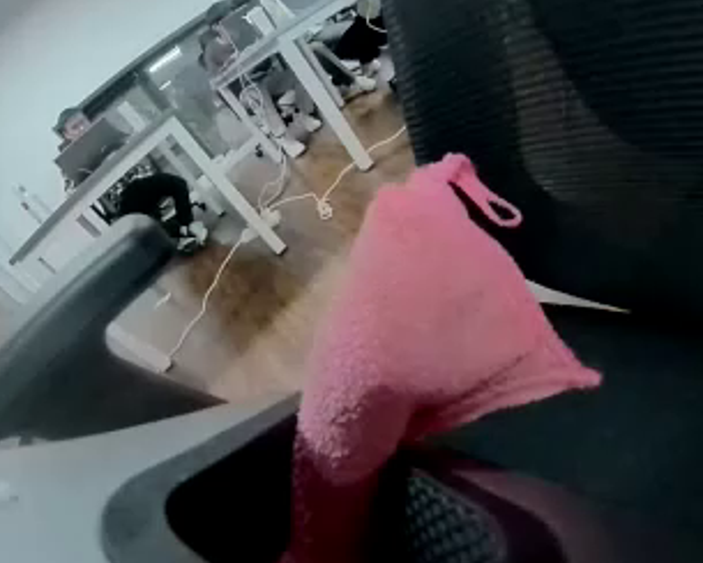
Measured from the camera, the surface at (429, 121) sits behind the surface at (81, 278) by 0.040 m.
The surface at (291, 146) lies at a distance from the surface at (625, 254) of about 2.442 m.
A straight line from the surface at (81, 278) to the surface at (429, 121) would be 0.176 m long.
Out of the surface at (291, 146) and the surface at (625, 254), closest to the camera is the surface at (625, 254).
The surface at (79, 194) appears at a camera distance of 0.994 m.
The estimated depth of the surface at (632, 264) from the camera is 0.144 m.
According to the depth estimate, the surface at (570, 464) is 0.152 m from the camera.
